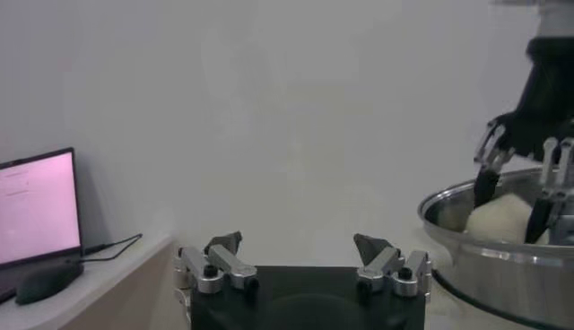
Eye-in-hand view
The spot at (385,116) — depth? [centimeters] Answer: I'd say 62.0 cm.
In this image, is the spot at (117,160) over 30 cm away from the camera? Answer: yes
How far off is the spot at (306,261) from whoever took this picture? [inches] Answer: I'd say 26.3 in.
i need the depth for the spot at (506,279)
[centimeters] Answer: Somewhere near 25.6 cm.
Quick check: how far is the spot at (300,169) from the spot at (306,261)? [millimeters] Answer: About 209 mm.
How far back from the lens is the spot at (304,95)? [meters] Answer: It's about 0.628 m away.
